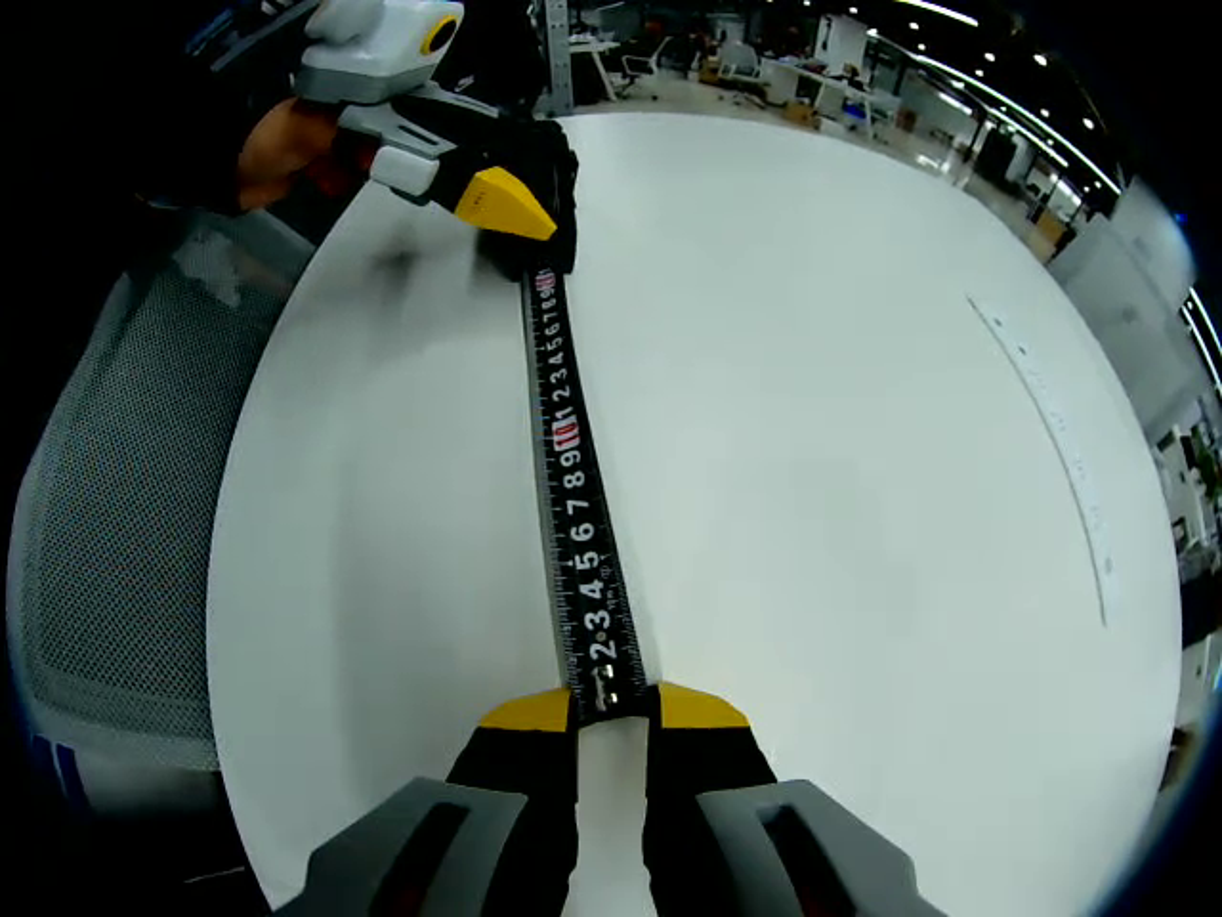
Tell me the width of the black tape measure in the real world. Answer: 2.2 cm
